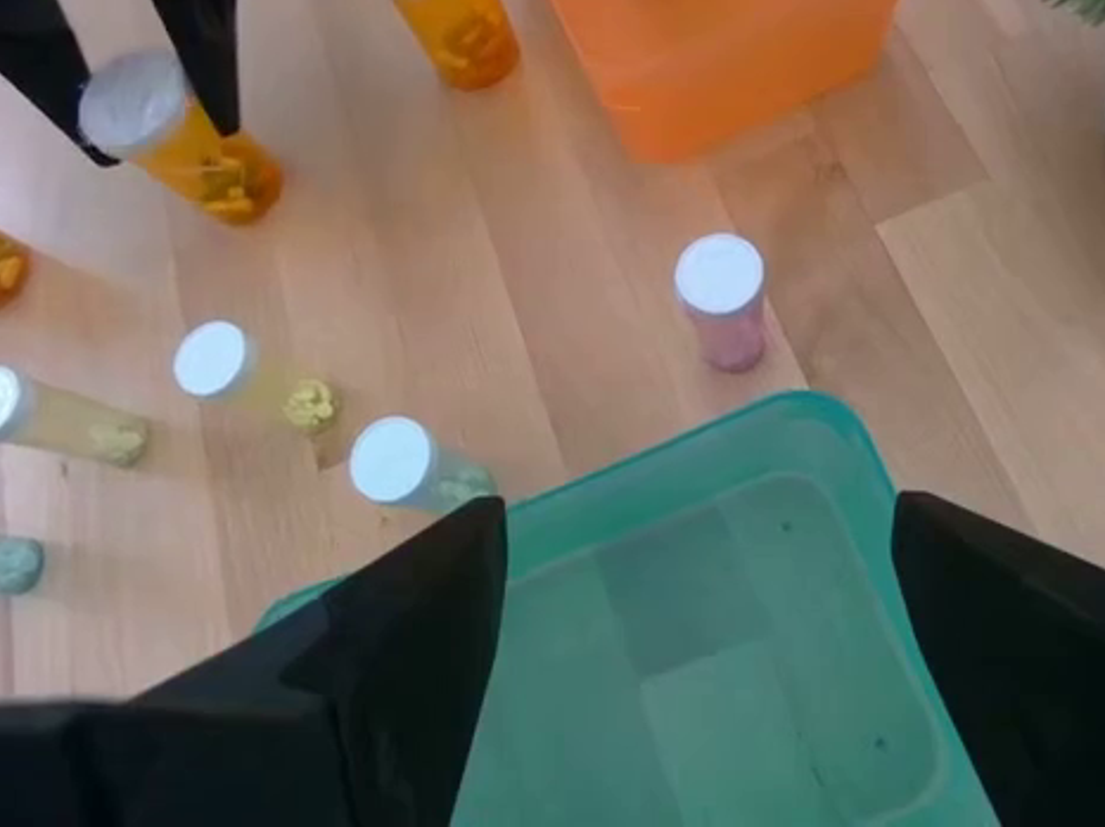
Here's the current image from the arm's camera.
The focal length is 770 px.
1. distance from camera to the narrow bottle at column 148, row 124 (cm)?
Depth: 28.6 centimeters.
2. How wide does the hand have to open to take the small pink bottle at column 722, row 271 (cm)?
Around 2.4 centimeters, I'd say.
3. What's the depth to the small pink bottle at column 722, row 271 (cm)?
Estimated at 23.0 centimeters.
